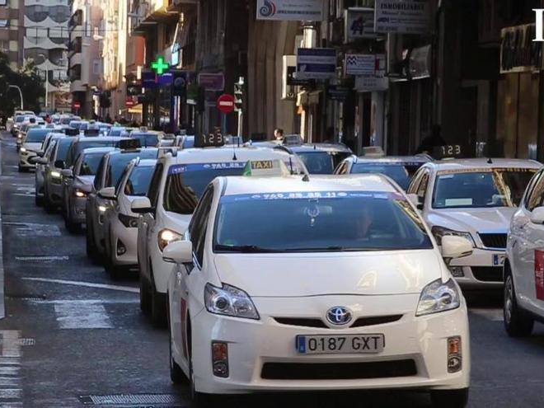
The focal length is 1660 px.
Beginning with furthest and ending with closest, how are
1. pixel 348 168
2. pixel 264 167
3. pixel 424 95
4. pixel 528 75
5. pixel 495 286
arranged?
pixel 424 95 > pixel 528 75 > pixel 348 168 > pixel 495 286 > pixel 264 167

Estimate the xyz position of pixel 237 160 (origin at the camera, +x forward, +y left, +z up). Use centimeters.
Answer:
(1718, 35, 45)

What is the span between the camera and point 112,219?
70.5 ft

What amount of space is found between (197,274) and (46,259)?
15.0 metres

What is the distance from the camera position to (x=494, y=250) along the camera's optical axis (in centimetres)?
1726

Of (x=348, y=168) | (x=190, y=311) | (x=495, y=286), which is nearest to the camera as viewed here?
(x=190, y=311)

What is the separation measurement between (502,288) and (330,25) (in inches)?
1579

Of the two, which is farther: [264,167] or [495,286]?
[495,286]

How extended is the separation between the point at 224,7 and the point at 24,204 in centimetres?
3742

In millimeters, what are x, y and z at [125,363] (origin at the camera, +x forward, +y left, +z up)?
(13020, 1147, -1248)

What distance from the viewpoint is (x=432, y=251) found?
1023cm

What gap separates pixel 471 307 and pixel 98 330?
4049 mm

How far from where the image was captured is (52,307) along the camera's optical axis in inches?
704

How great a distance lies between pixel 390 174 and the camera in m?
23.1

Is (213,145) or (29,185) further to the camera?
(29,185)

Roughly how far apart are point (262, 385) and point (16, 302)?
9626mm

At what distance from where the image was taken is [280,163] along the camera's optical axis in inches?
553

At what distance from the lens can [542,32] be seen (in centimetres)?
3182

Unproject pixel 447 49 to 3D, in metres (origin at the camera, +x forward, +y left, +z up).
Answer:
(41.17, -4.34, 3.82)

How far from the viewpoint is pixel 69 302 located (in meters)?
18.5

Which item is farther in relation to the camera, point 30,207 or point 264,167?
point 30,207

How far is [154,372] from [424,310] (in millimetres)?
3432

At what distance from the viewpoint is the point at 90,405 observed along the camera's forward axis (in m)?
10.7
